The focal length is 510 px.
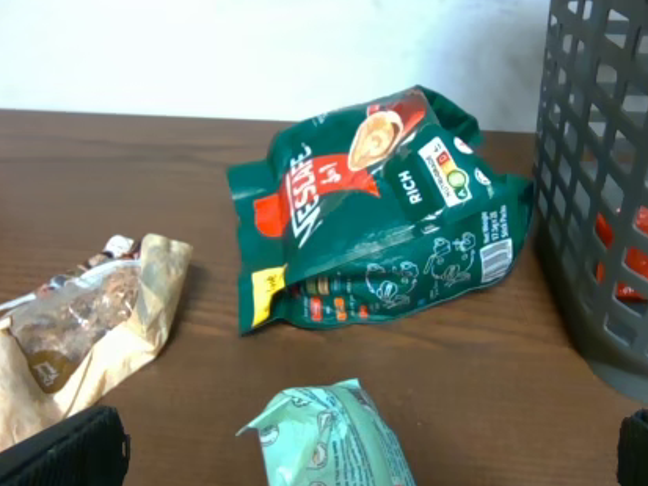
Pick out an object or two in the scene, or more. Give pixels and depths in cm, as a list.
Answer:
- small teal packet (338, 460): 21.2 cm

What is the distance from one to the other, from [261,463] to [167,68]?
49.4 cm

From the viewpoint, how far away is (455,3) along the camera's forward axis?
1.718ft

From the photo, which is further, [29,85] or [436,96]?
[29,85]

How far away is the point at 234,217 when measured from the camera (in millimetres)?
453

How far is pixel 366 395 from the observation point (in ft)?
0.94

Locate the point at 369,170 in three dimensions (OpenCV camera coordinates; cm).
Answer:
(3.1, -4.9, 34.1)

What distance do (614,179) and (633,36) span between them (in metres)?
0.06

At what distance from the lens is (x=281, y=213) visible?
1.304 feet

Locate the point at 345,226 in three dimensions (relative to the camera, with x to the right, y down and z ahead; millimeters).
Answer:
(14, -10, 317)

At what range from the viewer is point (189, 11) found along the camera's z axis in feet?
1.88

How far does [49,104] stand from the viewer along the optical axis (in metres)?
0.66

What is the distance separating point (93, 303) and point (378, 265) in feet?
0.58

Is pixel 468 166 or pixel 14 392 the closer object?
pixel 14 392

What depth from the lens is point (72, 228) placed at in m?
0.45

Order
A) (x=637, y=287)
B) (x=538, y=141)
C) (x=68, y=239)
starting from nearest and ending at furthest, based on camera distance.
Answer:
(x=637, y=287) < (x=538, y=141) < (x=68, y=239)

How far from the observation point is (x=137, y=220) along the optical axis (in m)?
0.45

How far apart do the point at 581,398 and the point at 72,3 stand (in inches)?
24.80
